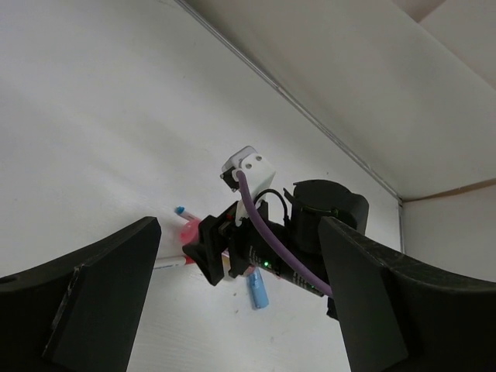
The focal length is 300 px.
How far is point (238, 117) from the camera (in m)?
0.625
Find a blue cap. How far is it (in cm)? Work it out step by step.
Location: (256, 282)
Endpoints: (252, 272), (262, 307)
Size in pixels = sqrt((262 - 252)^2 + (307 - 272)^2) = 36 px
True size: about 6.0 cm
Distance = focal length * true size / size in pixels = 300 * 6.0 / 36 = 50.0 cm
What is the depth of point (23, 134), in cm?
36.9
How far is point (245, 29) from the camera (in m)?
0.677
